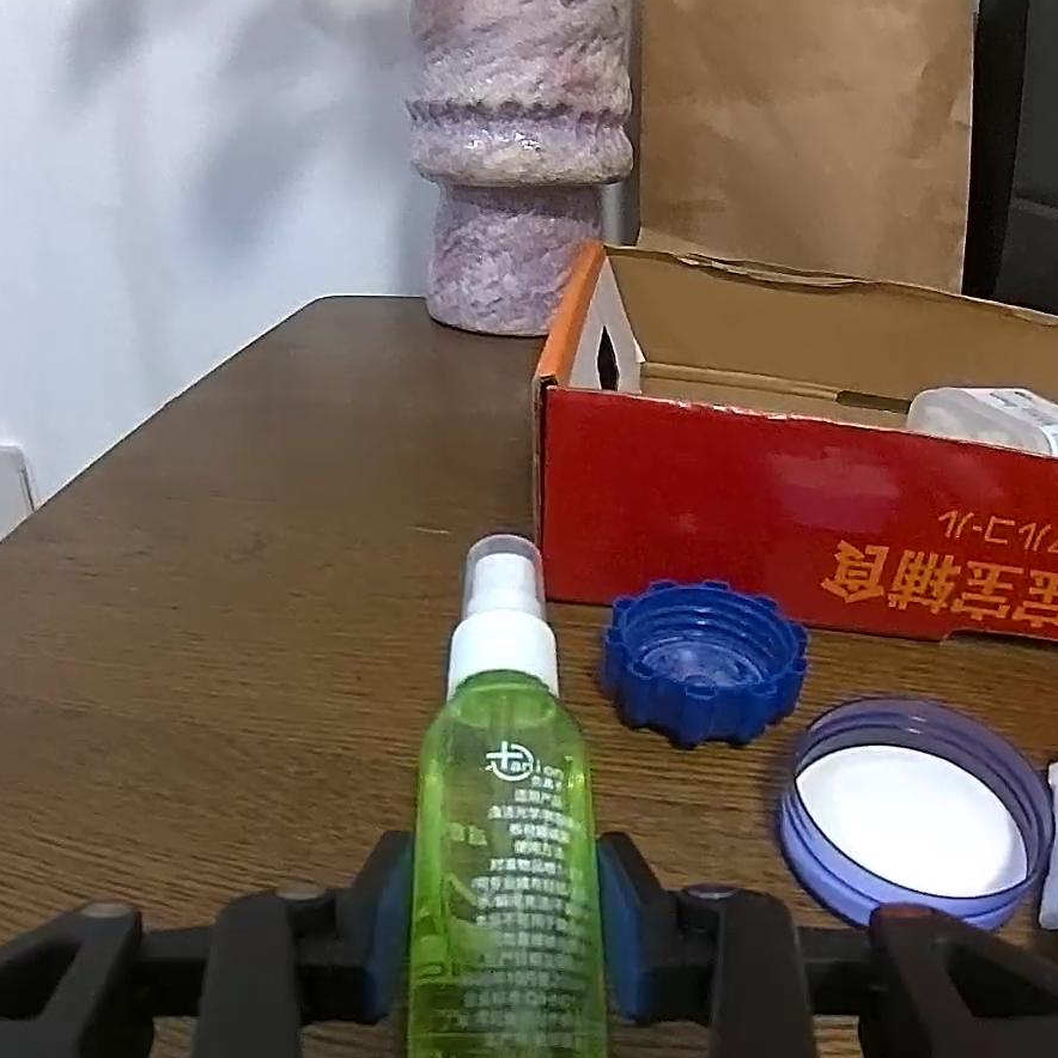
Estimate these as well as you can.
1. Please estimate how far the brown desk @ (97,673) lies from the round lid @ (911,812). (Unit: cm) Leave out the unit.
23
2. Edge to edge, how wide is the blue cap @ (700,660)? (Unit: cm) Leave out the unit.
5
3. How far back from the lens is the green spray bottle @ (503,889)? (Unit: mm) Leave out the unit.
133
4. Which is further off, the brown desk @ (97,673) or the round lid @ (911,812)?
brown desk
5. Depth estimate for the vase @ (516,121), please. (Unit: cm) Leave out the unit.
42
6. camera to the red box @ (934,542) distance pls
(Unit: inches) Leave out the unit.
9
